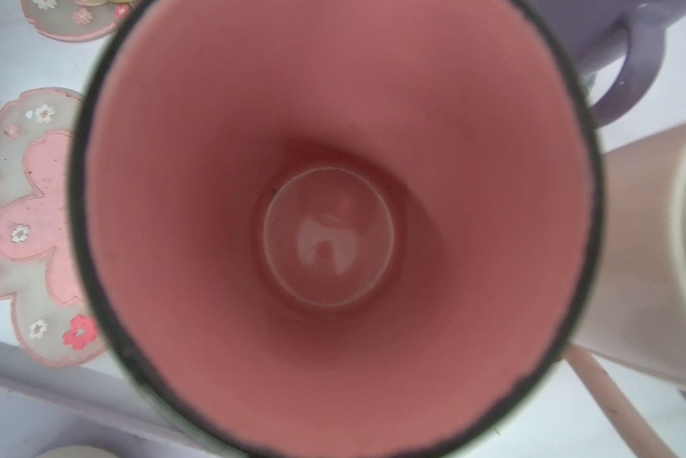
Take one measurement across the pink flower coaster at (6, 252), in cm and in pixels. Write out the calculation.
Physical size ≈ 13.8 cm
Edges: (2, 109), (28, 351)
Size in the image = √((28 − 2)² + (351 − 109)²) = 243 px
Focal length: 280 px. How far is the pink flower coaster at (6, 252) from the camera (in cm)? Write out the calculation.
Distance = focal length × physical size ÷ size in the image = 280 × 13.8 ÷ 243 = 15.9 cm
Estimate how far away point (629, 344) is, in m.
0.084
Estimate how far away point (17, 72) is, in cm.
17.6
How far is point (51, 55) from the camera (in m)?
0.178
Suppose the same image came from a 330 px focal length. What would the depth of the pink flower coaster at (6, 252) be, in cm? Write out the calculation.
Distance = focal length × physical size ÷ size in the image = 330 × 13.8 ÷ 243 = 18.7 cm
